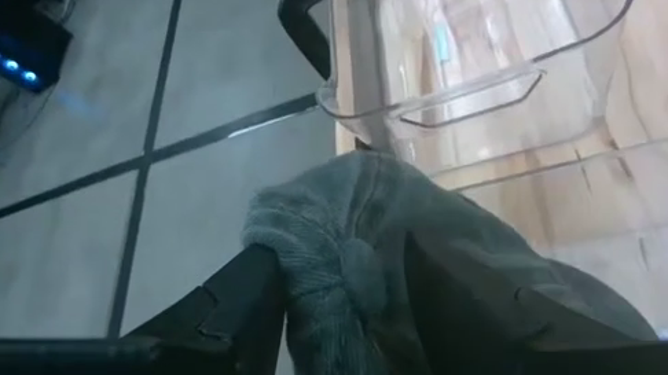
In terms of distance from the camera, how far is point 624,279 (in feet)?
0.838

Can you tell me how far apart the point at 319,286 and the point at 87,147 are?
8.348ft

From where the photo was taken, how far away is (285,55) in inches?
71.89

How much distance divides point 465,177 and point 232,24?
2044 millimetres

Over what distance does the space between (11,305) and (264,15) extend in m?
1.796

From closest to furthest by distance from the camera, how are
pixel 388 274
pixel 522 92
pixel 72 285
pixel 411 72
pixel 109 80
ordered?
pixel 388 274, pixel 522 92, pixel 411 72, pixel 72 285, pixel 109 80

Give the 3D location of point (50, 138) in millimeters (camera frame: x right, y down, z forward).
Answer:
(-1687, -294, 2524)

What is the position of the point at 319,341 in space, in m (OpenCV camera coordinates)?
(-0.003, 0.033, 0.095)

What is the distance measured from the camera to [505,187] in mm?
307

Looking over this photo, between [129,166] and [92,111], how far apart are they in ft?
2.175

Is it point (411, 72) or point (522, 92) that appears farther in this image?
point (411, 72)

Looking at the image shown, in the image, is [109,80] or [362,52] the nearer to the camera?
[362,52]

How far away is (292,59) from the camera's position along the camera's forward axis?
1.789 meters

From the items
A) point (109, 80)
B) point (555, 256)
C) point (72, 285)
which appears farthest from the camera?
point (109, 80)

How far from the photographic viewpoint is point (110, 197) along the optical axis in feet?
6.500

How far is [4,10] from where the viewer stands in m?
2.639

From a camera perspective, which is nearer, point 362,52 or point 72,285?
point 362,52

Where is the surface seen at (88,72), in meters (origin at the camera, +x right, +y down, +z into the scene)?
(-1.530, -0.720, 2.653)

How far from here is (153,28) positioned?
249.4 cm

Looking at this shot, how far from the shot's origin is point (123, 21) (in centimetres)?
272.1

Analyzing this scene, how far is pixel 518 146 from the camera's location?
313mm

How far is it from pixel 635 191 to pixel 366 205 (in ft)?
0.763

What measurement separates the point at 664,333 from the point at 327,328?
22.7 cm
